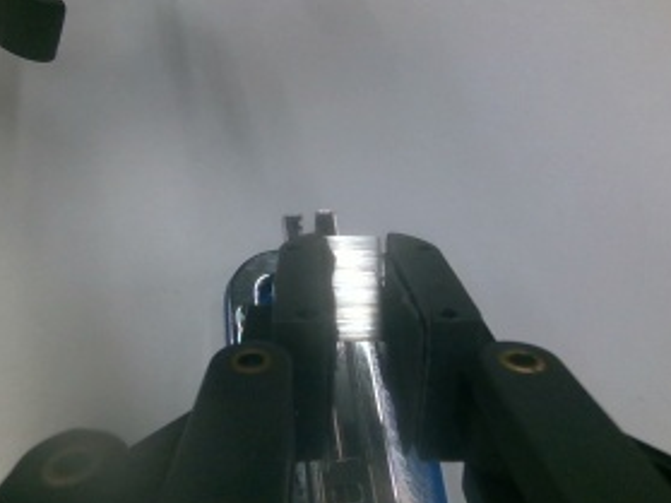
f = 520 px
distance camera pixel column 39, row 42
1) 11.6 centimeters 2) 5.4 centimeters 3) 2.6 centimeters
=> 1)
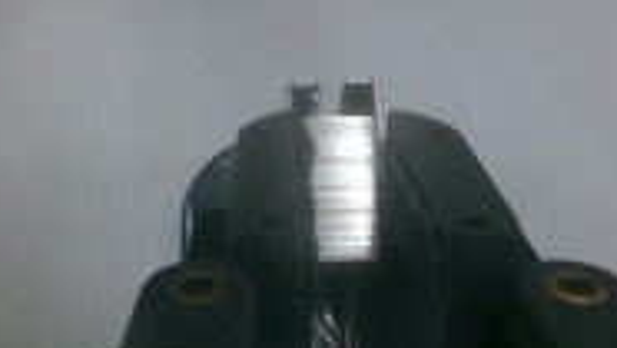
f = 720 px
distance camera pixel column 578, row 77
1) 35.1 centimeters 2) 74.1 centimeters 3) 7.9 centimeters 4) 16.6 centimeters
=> 4)
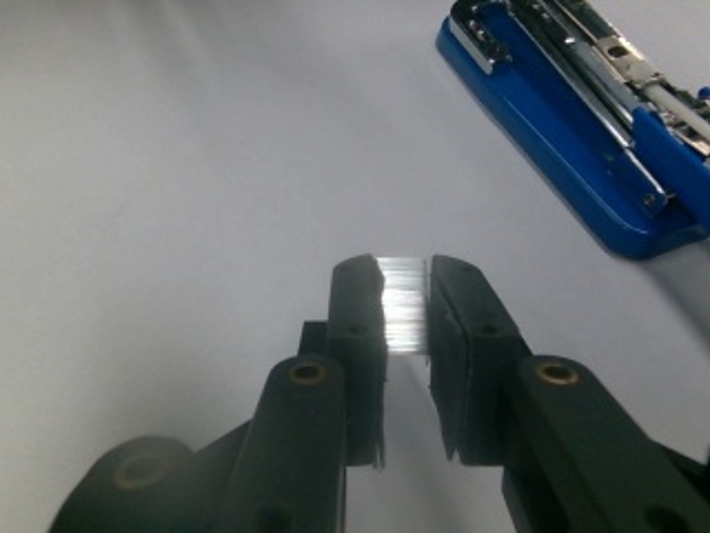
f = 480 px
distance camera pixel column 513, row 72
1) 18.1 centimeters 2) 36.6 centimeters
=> 1)
